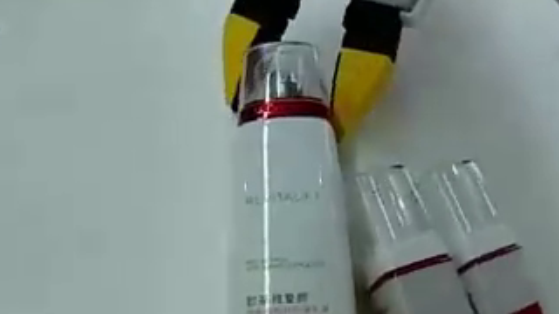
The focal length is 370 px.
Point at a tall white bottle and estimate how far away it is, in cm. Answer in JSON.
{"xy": [292, 302], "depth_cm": 10.1}
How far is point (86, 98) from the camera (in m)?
0.209
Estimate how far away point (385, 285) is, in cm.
11.2
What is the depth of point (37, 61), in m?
0.242
